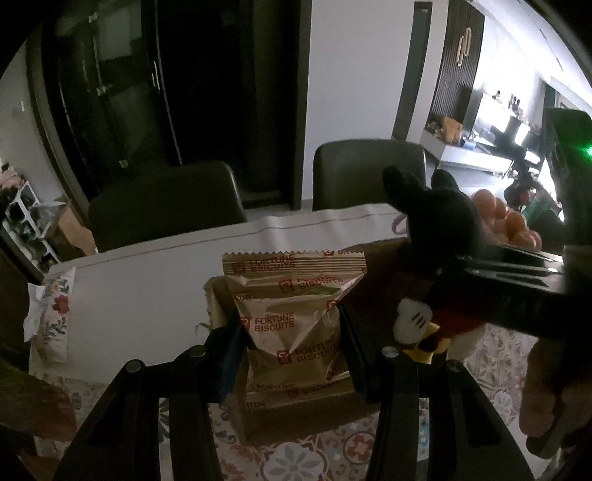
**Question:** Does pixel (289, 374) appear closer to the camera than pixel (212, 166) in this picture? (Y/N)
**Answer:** Y

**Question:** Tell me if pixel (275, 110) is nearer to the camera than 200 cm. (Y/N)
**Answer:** Y

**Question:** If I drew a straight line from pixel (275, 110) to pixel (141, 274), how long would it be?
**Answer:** about 118.3 cm

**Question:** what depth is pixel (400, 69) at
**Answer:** about 88.8 cm

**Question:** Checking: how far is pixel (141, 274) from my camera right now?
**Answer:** about 37.1 cm

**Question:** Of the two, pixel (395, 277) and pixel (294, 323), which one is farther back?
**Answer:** pixel (395, 277)

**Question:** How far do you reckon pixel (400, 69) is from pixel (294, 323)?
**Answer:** about 148.1 cm

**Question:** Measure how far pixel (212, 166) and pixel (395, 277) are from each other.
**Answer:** about 37.9 cm

